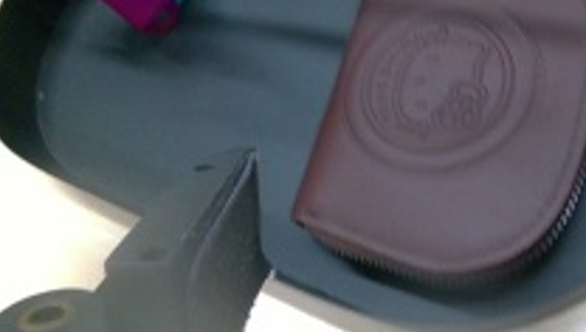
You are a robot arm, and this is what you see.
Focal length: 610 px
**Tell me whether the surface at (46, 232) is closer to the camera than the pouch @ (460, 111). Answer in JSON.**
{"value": false}

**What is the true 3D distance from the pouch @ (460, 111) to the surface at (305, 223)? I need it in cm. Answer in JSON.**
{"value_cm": 6.0}

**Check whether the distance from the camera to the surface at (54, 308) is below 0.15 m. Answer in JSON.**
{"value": true}

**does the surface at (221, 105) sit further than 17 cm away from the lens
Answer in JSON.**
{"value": true}

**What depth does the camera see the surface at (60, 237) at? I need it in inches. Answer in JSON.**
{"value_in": 10.7}

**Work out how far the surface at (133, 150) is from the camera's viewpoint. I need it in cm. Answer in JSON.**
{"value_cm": 26.9}

